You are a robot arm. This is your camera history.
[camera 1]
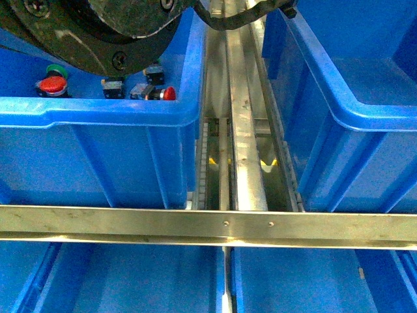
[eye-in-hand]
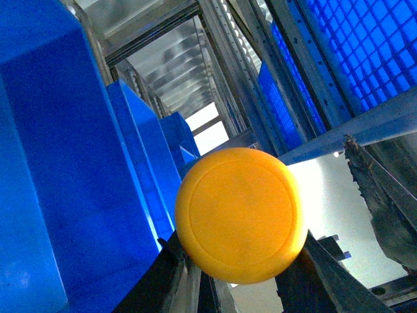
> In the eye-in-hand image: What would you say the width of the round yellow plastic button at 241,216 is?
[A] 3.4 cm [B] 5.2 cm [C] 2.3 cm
[A] 3.4 cm
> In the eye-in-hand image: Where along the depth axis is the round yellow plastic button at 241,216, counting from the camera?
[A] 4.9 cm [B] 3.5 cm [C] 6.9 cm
[C] 6.9 cm
